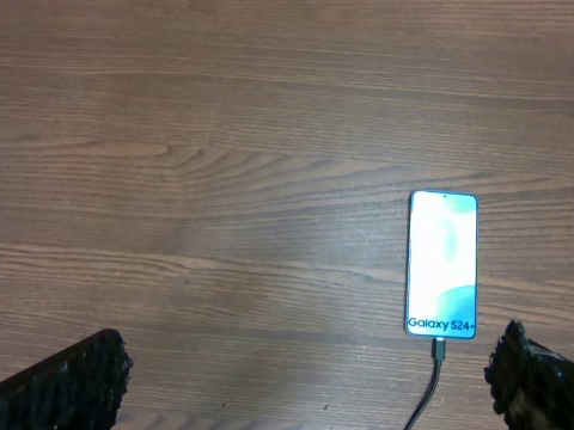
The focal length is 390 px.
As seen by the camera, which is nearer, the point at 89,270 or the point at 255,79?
the point at 89,270

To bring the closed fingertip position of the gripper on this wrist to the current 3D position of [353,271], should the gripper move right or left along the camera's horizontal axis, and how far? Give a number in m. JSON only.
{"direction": "right", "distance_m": 0.066}

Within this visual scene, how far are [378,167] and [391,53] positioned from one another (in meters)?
0.146

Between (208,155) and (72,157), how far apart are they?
0.152 m

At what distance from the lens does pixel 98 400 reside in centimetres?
8.8

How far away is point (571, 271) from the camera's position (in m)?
0.411

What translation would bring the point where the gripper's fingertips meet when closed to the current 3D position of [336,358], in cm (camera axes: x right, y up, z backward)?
(4.6, -11.8, -31.1)

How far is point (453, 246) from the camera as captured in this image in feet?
1.354

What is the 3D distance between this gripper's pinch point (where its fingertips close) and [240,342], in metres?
0.337

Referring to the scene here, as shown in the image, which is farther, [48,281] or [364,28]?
[364,28]

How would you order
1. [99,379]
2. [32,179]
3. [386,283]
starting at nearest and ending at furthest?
[99,379]
[386,283]
[32,179]

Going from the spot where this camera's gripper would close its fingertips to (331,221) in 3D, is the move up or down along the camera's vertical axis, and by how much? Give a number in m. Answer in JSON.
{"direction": "up", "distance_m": 0.027}

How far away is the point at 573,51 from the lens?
456mm

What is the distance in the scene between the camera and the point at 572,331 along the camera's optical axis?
401 millimetres

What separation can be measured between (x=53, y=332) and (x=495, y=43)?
60.5 centimetres

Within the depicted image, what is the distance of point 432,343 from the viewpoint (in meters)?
0.404

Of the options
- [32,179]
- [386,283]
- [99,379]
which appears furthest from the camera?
[32,179]

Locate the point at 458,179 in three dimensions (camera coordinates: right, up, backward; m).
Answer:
(0.198, 0.041, -0.433)

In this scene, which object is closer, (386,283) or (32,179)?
(386,283)

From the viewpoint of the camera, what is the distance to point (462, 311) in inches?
15.77

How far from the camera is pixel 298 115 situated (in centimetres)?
45.2

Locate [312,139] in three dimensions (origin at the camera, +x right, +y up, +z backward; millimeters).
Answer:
(30, 87, -447)

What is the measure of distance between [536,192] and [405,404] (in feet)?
0.918

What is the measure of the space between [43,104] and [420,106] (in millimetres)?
436

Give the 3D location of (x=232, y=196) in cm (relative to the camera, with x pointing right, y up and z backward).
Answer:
(-5.9, 2.1, -43.8)

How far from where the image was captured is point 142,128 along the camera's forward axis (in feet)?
1.494

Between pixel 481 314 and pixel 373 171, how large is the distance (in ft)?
0.647
